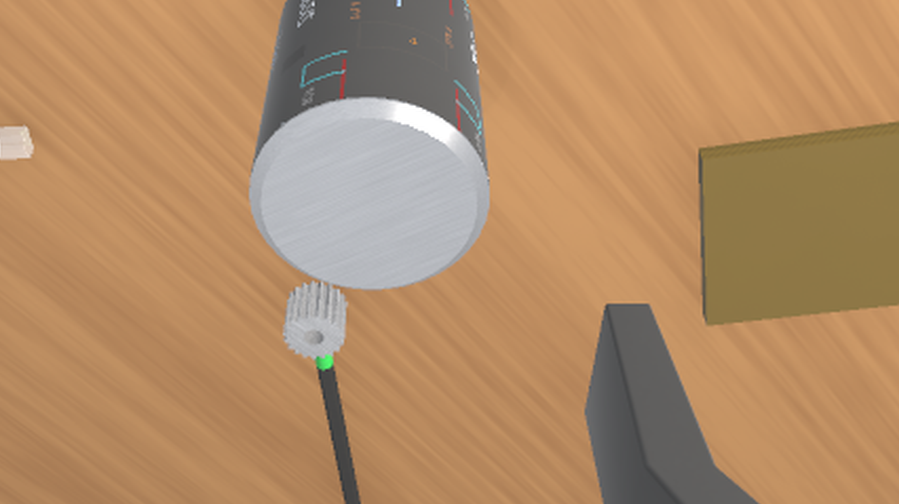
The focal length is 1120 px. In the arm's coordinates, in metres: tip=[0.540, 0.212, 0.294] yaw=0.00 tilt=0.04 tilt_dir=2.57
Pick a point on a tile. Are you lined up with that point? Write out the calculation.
Tile: at (819, 220)
Going straight down, the gripper lands: above the picture
Offset right in the picture ≈ 0.193 m
Offset up in the picture ≈ -0.190 m
Picture right, in the arm's axes = (cos(yaw), sin(yaw)) = (cos(0.00), sin(0.00)) = (1.000, 0.000)
Picture up, in the arm's axes = (-sin(yaw), cos(yaw)) = (0.000, 1.000)
Move = offset right × picture right + offset up × picture up = 0.193 × (1.000, 0.000) + (-0.190) × (0.000, 1.000) = (0.193, -0.190) m
New position = tip + move = (0.540, 0.212) + (0.193, -0.190) = (0.733, 0.022) m
Length of the move = √(0.193² + (-0.190)²) = 0.271 m
Lined up (within 0.02 m)? 0.271 ≥ 0.02, so no
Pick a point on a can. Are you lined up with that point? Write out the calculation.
Can: at (372, 125)
Going straight down, the gripper lands: above the picture
Offset right in the picture ≈ 0.009 m
Offset up in the picture ≈ -0.080 m
Picture right, in the arm's axes = (cos(yaw), sin(yaw)) = (cos(0.00), sin(0.00)) = (1.000, 0.000)
Picture up, in the arm's axes = (-sin(yaw), cos(yaw)) = (0.000, 1.000)
Move = offset right × picture right + offset up × picture up = 0.009 × (1.000, 0.000) + (-0.080) × (0.000, 1.000) = (0.009, -0.080) m
New position = tip + move = (0.540, 0.212) + (0.009, -0.080) = (0.549, 0.132) m
Length of the move = √(0.009² + (-0.080)²) = 0.081 m
Lined up (within 0.02 m)? 0.081 ≥ 0.02, so no
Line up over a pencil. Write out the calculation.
Pencil: at (340, 437)
Going straight down, the gripper lands: above the picture
Offset right in the picture ≈ -0.005 m
Offset up in the picture ≈ -0.335 m
Picture right, in the arm's axes = (cos(yaw), sin(yaw)) = (cos(0.00), sin(0.00)) = (1.000, 0.000)
Picture up, in the arm's axes = (-sin(yaw), cos(yaw)) = (0.000, 1.000)
Move = offset right × picture right + offset up × picture up = -0.005 × (1.000, 0.000) + (-0.335) × (0.000, 1.000) = (-0.005, -0.335) m
New position = tip + move = (0.540, 0.212) + (-0.005, -0.335) = (0.535, -0.123) m
Length of the move = √((-0.005)² + (-0.335)²) = 0.335 m
Lined up to begin with (within 0.02 m)? 0.335 ≥ 0.02, so no
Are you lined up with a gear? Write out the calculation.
Gear: at (315, 319)
Going straight down, the gripper lands: above the picture
Offset right in the picture ≈ -0.015 m
Offset up in the picture ≈ -0.242 m
Picture right, in the arm's axes = (cos(yaw), sin(yaw)) = (cos(0.00), sin(0.00)) = (1.000, 0.000)
Picture up, in the arm's axes = (-sin(yaw), cos(yaw)) = (0.000, 1.000)
Move = offset right × picture right + offset up × picture up = -0.015 × (1.000, 0.000) + (-0.242) × (0.000, 1.000) = (-0.015, -0.242) m
New position = tip + move = (0.540, 0.212) + (-0.015, -0.242) = (0.525, -0.030) m
Length of the move = √((-0.015)² + (-0.242)²) = 0.242 m
Lined up (within 0.02 m)? 0.242 ≥ 0.02, so no
